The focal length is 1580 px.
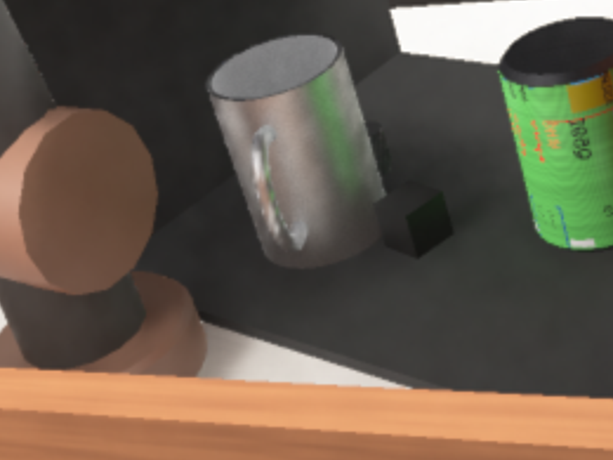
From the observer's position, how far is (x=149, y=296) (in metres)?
0.905

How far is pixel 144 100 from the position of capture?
1.004 meters

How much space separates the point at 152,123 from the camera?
39.81 inches

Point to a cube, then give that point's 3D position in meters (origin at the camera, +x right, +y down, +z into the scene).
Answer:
(413, 218), at (0.061, -0.007, 0.900)

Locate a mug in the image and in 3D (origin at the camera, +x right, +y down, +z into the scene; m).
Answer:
(300, 149), at (-0.003, -0.045, 0.895)

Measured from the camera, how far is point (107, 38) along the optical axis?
97.6 cm

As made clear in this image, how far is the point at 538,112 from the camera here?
82.4 cm

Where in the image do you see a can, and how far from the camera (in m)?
(583,133), 0.822 m

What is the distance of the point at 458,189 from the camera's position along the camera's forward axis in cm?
96.5

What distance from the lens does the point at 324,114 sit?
892 mm
